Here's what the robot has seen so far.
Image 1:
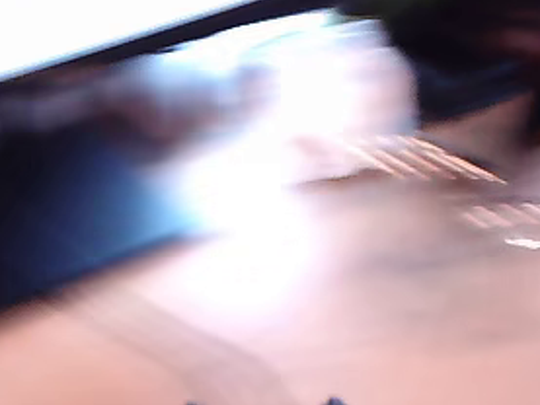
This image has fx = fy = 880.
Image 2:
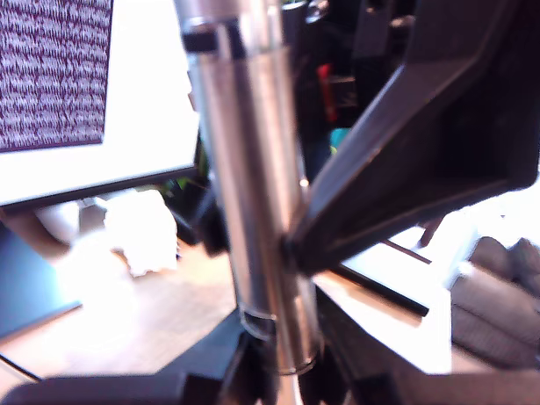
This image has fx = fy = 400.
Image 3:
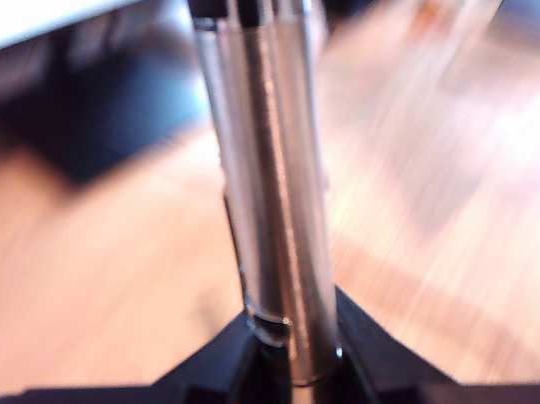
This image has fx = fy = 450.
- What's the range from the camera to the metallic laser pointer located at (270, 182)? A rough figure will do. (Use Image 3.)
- 3 inches
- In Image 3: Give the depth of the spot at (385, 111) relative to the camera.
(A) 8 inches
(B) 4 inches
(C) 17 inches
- C
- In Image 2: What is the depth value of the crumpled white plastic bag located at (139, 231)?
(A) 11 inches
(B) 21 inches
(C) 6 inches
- B
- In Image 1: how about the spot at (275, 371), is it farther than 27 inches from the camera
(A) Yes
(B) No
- B
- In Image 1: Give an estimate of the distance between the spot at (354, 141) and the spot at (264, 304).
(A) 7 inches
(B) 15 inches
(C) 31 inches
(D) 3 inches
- A
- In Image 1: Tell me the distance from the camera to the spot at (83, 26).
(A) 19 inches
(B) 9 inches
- A
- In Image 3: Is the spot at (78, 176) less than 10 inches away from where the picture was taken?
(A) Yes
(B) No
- B
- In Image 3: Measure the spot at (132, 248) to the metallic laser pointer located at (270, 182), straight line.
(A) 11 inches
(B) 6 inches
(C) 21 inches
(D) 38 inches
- A
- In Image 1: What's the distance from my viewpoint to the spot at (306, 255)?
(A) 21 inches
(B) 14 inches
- A
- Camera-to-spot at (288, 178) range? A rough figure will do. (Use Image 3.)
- 3 inches
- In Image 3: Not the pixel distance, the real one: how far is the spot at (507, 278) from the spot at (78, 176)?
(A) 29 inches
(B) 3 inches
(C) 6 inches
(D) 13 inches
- D
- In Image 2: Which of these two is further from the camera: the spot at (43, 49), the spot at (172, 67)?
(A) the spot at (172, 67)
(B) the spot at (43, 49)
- A
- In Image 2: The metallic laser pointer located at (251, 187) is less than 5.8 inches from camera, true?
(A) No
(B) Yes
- B
